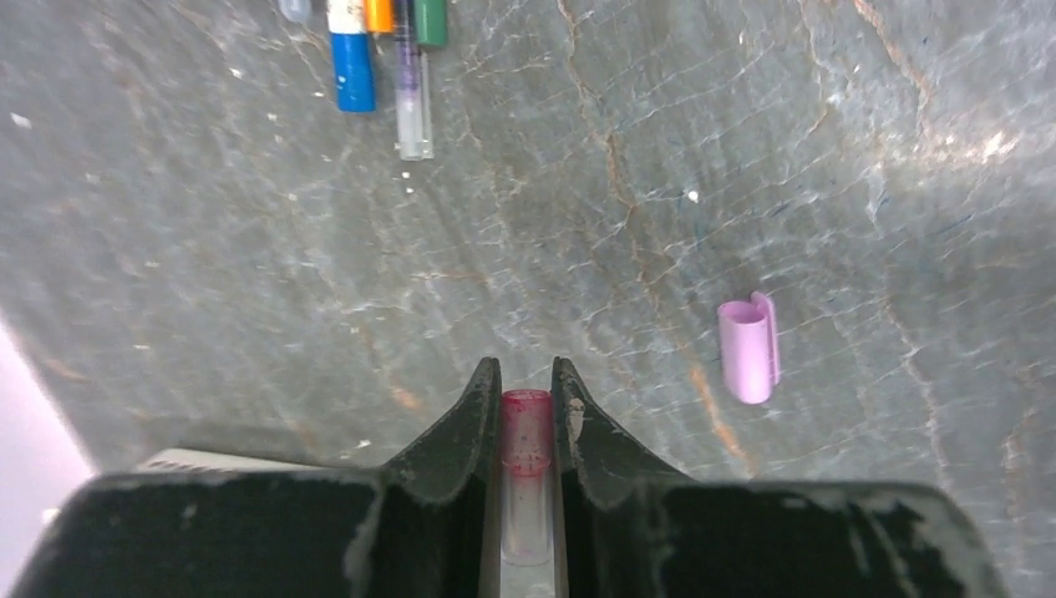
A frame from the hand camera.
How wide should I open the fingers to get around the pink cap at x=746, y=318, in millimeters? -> Looks like 22 mm.
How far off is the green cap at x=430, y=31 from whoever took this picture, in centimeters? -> Maybe 21.5 cm.
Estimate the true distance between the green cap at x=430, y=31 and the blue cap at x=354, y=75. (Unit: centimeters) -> I'd say 3.6 cm.
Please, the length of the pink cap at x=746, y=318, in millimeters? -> I'd put the pink cap at x=746, y=318 at 42 mm.
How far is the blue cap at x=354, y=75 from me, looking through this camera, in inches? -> Its depth is about 8.7 in.
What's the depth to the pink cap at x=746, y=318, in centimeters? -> Approximately 21.5 cm.
